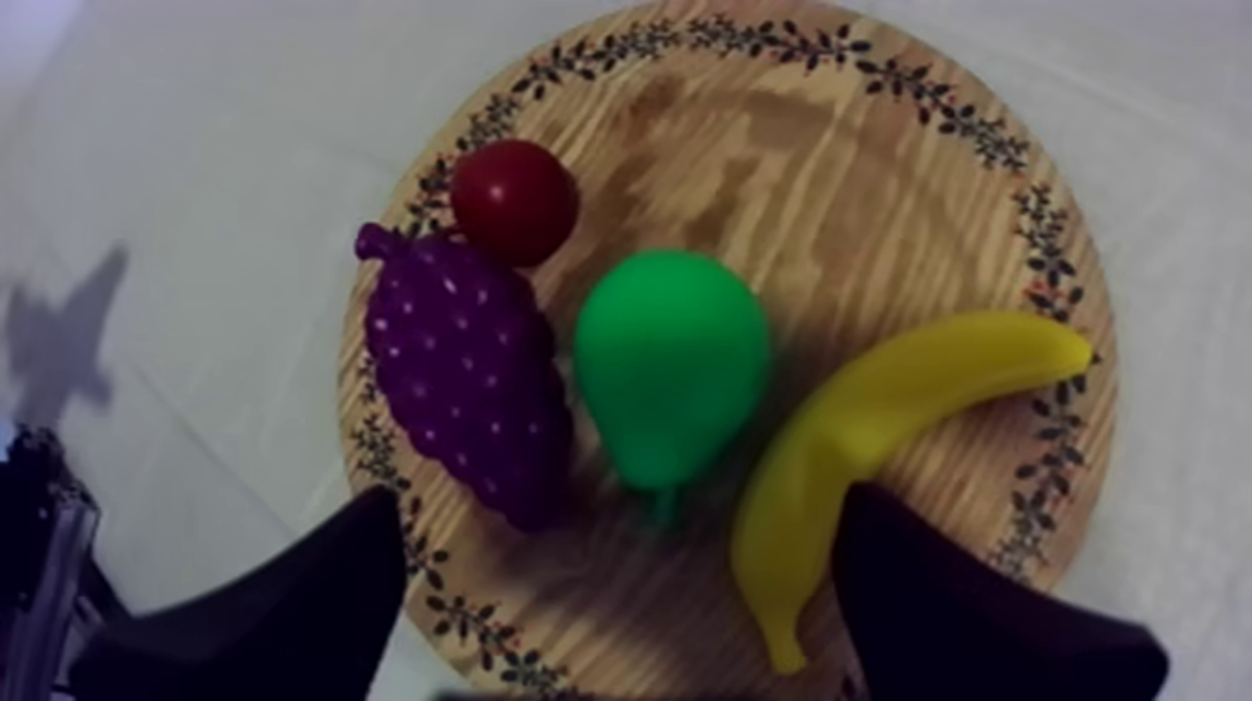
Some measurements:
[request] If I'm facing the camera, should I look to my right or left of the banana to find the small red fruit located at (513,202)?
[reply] Right.
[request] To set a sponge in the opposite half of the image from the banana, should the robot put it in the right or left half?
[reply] Left.
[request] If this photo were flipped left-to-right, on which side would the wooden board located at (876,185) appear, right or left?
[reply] Left.
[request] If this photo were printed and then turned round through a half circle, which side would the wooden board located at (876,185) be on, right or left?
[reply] Left.
